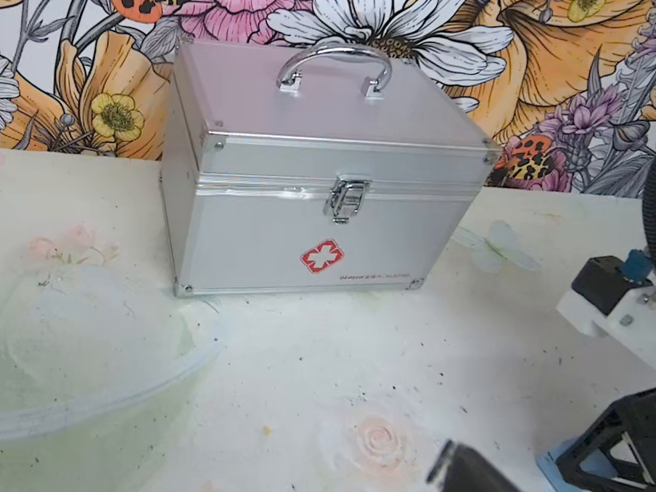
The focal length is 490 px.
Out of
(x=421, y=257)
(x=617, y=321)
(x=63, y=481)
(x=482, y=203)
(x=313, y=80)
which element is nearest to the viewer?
(x=63, y=481)

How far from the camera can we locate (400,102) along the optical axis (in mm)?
445

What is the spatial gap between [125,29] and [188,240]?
0.230 m

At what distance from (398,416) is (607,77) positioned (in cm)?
51.3

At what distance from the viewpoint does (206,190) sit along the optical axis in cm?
34.8

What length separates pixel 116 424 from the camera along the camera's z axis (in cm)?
32.6

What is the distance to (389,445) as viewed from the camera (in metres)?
0.398

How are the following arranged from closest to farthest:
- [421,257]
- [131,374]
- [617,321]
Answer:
[131,374] → [617,321] → [421,257]

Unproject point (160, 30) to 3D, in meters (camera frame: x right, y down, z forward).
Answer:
(-0.170, -0.206, 0.460)

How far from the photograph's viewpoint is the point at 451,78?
614mm

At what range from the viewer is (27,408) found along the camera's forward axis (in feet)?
1.012

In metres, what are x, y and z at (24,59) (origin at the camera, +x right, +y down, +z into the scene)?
(-0.307, -0.177, 0.432)

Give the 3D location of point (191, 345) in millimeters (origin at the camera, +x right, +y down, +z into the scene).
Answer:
(-113, 76, 392)

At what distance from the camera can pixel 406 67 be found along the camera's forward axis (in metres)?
0.510

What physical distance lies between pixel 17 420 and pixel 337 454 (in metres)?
0.225

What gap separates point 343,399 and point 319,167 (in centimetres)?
17.4

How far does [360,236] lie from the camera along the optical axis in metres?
0.443

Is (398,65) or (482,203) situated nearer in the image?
(398,65)

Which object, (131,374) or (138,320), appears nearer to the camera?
(131,374)

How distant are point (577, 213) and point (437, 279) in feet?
0.997

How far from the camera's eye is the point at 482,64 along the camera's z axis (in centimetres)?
61.6

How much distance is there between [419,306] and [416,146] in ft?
0.573

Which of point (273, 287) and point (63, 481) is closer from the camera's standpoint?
point (63, 481)
